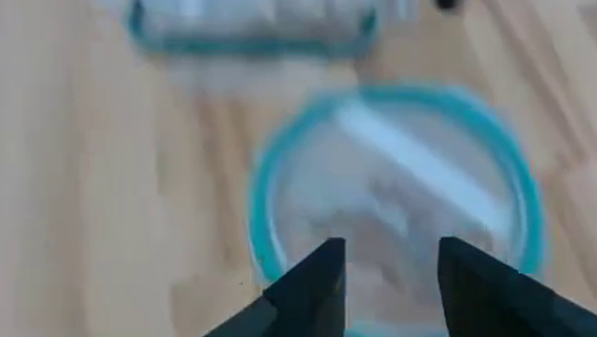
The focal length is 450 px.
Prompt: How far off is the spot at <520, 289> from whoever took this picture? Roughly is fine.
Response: About 71mm.

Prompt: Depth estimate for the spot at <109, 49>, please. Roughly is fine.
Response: About 325mm.

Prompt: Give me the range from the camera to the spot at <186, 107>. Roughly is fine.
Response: About 298mm.

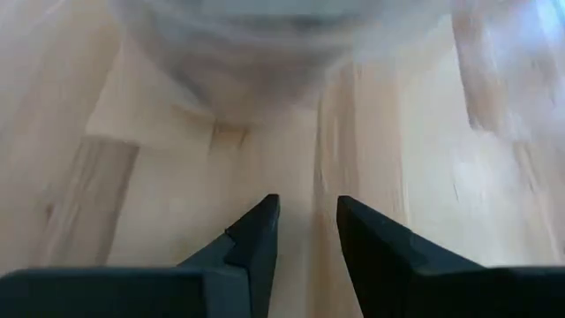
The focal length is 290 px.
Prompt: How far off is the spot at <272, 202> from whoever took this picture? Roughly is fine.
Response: About 97mm.

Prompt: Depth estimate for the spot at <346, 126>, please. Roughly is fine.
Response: About 127mm.

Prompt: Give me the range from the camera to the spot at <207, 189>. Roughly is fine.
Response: About 113mm.

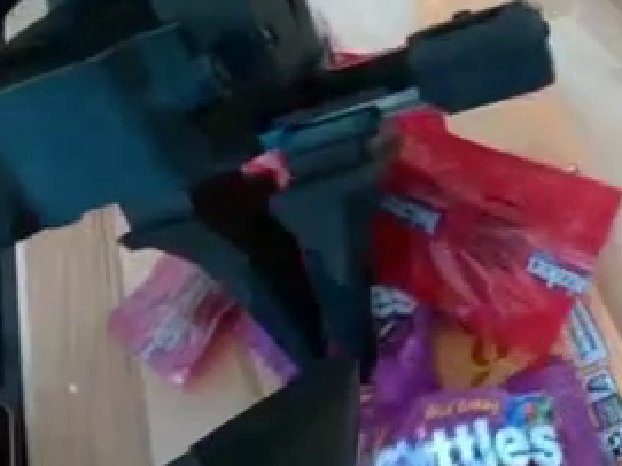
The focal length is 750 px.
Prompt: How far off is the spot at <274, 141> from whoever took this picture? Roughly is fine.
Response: About 200mm.

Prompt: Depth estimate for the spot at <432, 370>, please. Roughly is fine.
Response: About 218mm.

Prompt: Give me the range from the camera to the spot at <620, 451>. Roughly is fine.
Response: About 196mm.

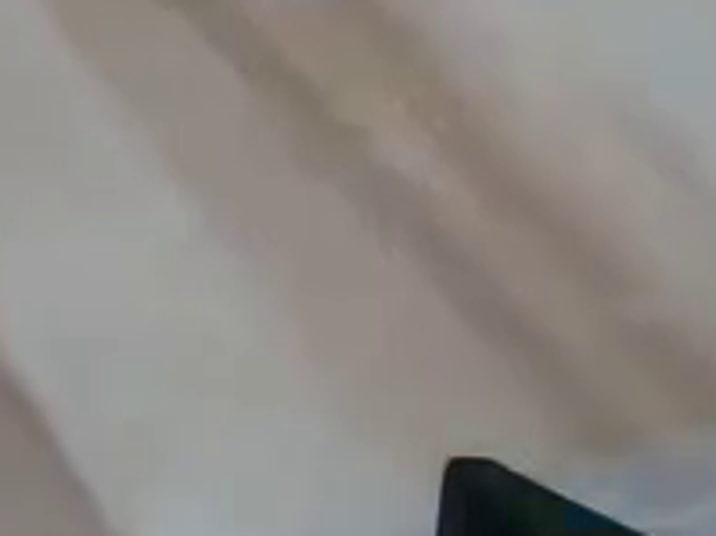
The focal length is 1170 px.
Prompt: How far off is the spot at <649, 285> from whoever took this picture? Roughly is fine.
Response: About 232mm.

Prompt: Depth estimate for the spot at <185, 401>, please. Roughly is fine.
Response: About 205mm.

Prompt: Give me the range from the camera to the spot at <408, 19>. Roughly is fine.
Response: About 253mm.

